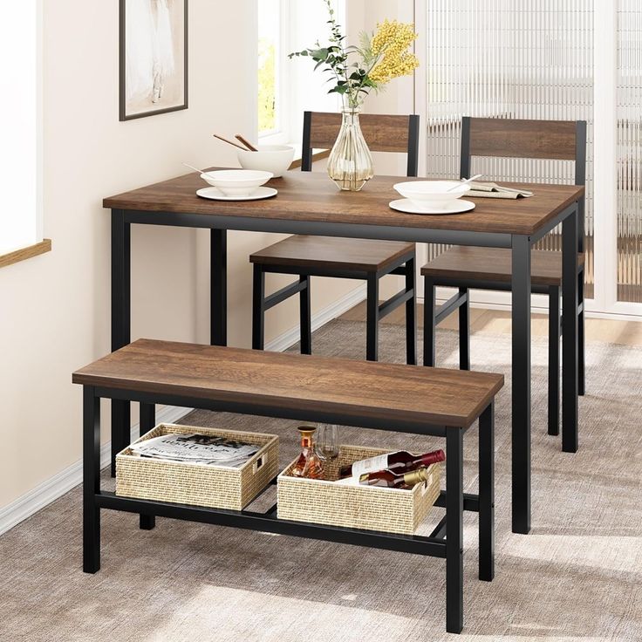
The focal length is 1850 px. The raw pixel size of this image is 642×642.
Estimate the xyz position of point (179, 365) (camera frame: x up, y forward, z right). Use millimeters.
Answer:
(-106, 4455, -342)

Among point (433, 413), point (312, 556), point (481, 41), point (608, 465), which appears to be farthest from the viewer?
point (481, 41)

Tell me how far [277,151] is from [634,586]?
2.14 m

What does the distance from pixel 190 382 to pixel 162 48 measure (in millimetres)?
1834

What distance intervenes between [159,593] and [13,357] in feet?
2.83

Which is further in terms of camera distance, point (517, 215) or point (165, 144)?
point (165, 144)

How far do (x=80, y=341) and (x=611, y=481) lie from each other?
159cm

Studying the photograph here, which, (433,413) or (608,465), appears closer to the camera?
(433,413)

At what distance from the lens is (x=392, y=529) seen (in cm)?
407

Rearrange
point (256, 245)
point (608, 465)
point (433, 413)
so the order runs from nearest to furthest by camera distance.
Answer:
1. point (433, 413)
2. point (608, 465)
3. point (256, 245)

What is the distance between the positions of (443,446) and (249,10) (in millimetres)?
1816

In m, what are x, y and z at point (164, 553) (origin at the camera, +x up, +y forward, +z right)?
(-0.58, 4.60, -0.39)

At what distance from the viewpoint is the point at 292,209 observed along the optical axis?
16.4 feet

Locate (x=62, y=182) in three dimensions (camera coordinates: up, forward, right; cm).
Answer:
(38, 503, -70)

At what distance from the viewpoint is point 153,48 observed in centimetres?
568

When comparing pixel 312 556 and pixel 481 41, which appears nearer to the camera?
pixel 312 556

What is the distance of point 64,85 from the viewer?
16.4 ft

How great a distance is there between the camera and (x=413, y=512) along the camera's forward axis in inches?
159

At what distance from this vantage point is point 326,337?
786 centimetres

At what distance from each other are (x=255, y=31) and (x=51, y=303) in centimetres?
202

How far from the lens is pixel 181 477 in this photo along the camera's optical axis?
14.2 ft

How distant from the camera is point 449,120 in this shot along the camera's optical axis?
8626 millimetres

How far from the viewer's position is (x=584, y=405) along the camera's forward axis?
6454mm
